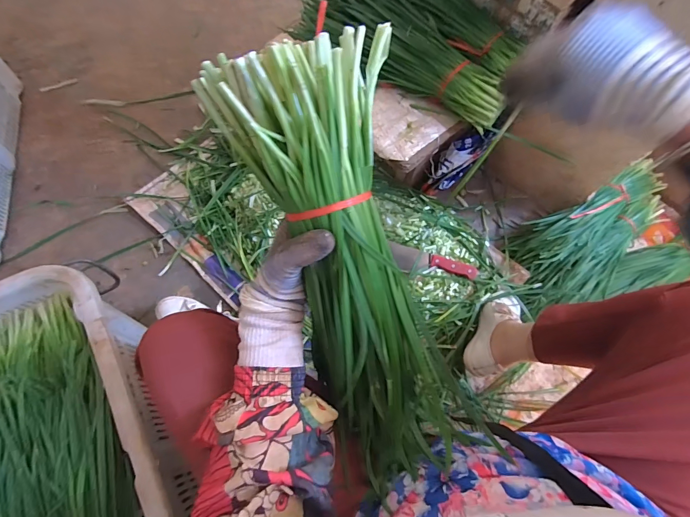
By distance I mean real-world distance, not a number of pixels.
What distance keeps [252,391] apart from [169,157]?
903mm

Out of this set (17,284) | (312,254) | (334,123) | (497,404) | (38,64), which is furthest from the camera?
(38,64)

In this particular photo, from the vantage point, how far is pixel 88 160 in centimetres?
101.0

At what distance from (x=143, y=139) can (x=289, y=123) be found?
0.977 meters

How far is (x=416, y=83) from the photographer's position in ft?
2.361

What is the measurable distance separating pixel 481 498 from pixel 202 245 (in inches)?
32.62

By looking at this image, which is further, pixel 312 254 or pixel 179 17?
pixel 179 17

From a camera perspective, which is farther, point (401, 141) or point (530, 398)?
point (530, 398)

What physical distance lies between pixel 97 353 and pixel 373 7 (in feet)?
2.704

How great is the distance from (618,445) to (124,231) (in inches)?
41.64

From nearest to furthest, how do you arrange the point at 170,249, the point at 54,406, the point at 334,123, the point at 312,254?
1. the point at 334,123
2. the point at 312,254
3. the point at 54,406
4. the point at 170,249

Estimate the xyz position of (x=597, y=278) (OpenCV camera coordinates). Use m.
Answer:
(0.641, 0.051, 0.911)

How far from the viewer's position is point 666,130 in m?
0.250

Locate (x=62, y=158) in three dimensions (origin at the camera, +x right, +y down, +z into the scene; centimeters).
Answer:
(-79.0, -27.9, 100.5)

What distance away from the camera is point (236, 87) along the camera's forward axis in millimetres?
263

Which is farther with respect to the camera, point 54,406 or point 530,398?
point 530,398

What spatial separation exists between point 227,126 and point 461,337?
721 mm

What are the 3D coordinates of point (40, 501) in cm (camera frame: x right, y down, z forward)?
(-34.8, 27.8, 41.2)

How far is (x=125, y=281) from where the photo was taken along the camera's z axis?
34.91 inches

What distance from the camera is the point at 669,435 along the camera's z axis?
0.383 metres

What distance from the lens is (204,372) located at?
14.88 inches

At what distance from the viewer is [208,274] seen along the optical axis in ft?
2.969

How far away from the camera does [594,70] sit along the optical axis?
0.263 metres
